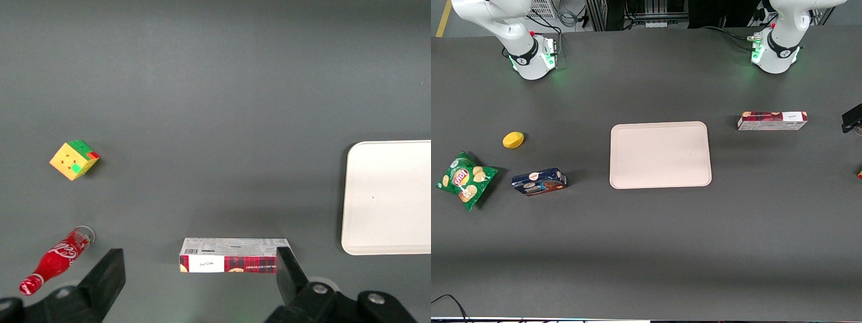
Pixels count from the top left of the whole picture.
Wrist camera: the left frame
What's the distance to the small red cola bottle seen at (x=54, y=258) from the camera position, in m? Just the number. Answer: 0.481
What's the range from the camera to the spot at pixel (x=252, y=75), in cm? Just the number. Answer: 53.4
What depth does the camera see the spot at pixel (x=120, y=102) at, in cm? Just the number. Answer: 54.7
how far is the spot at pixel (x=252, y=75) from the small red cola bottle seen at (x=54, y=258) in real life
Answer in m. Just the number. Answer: 0.521
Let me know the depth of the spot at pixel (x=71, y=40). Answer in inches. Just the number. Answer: 20.6
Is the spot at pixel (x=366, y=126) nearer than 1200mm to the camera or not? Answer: yes
